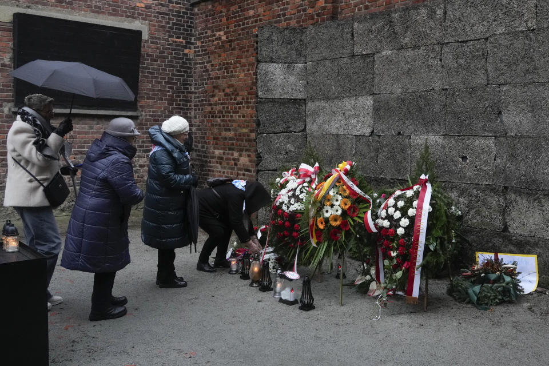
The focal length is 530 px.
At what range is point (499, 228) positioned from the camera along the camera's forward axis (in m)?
5.91

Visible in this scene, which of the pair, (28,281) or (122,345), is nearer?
(28,281)

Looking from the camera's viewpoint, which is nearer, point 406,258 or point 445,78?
point 406,258

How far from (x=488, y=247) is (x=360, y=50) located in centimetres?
302

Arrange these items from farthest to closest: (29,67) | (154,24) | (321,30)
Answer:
(154,24) > (321,30) > (29,67)

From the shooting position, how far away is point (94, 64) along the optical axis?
9.85 m

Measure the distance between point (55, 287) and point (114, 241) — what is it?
170 centimetres

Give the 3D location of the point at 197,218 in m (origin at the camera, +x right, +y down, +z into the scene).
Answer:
(-0.82, 0.38, 5.70)

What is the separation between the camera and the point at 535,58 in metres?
5.51

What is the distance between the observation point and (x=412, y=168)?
262 inches

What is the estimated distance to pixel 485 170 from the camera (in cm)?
598

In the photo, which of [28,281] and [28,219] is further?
[28,219]

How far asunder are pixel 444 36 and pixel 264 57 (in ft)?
8.69

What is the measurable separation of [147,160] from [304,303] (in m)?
6.59

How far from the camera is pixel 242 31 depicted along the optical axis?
32.5 ft

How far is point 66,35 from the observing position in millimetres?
9430

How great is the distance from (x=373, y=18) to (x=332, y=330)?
4.19 metres

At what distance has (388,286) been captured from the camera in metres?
5.12

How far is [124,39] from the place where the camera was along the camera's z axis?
10.2 meters

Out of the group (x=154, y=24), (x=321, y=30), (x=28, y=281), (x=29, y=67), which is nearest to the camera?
(x=28, y=281)

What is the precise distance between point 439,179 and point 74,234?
163 inches

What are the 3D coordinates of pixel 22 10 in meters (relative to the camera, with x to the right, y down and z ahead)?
(-4.26, -2.93, 8.99)

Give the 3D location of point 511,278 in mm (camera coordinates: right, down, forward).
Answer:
(2391, 960, 5359)
